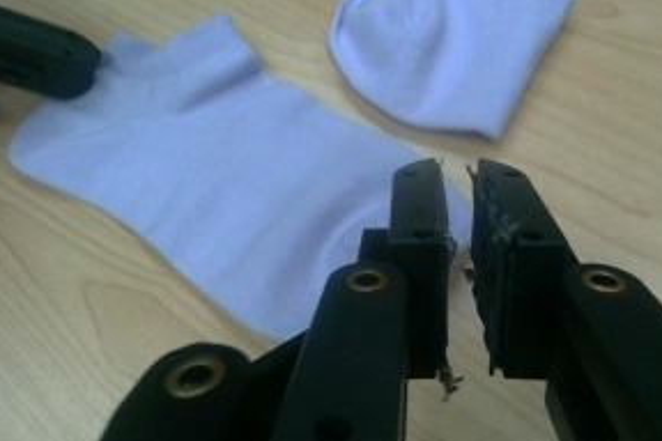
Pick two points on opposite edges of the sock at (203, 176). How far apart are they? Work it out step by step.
Real size ≈ 8.0 cm
Edge pixels: (154, 244), (274, 79)
Size in the image = √((274 − 154)² + (244 − 79)²) = 204 px
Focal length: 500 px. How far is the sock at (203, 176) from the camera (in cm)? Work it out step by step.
Depth = focal length × real size / size in the image = 500 × 8.0 / 204 = 19.6 cm
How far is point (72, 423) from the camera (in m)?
0.145
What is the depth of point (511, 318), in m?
0.070
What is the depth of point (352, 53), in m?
0.204
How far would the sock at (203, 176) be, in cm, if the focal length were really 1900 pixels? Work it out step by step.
Depth = focal length × real size / size in the image = 1900 × 8.0 / 204 = 74.5 cm
